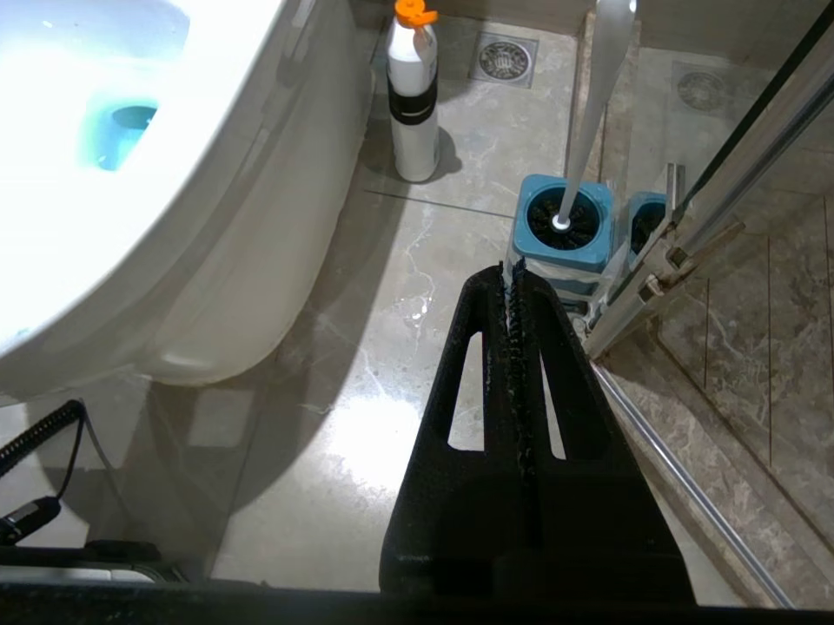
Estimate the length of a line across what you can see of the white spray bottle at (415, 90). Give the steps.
True size: about 5.6 cm
Endpoints: (388, 91), (436, 90)
Size in the image = sqrt((436 - 388)^2 + (91 - 90)^2) = 48 px
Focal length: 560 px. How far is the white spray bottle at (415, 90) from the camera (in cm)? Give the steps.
Depth = focal length * true size / size in the image = 560 * 5.6 / 48 = 65.3 cm
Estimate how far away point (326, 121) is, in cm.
66.7
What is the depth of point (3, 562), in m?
0.453
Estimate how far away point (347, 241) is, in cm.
78.0
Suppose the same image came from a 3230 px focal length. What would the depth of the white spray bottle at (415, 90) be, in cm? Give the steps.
Depth = focal length * true size / size in the image = 3230 * 5.6 / 48 = 376.8 cm
